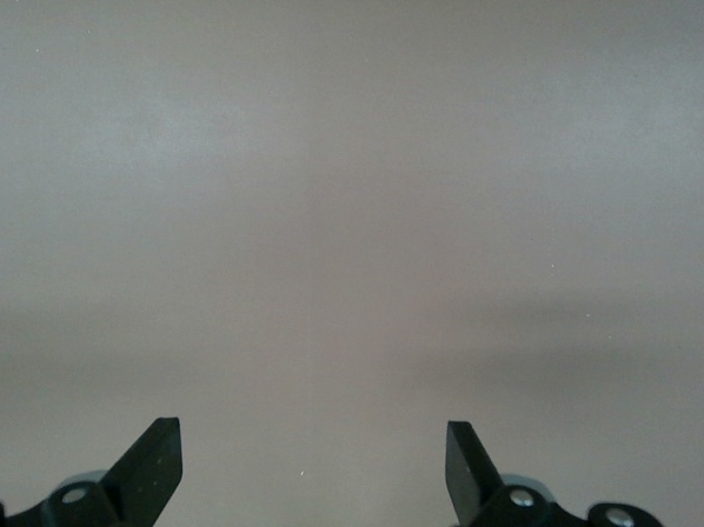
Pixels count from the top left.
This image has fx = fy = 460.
What distance separates the point at column 583, row 153 from the camera? Use m. Format: JSON
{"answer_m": 0.546}
how far away is the point at column 689, row 122 from the camera in this shot
Use m. Format: JSON
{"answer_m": 0.539}
Determine whether the point at column 297, row 337 is positioned at a distance of less than 1 metre from the camera. Format: JSON
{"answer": true}
What is the depth value of the point at column 79, row 202? Use m. Format: JSON
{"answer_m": 0.561}
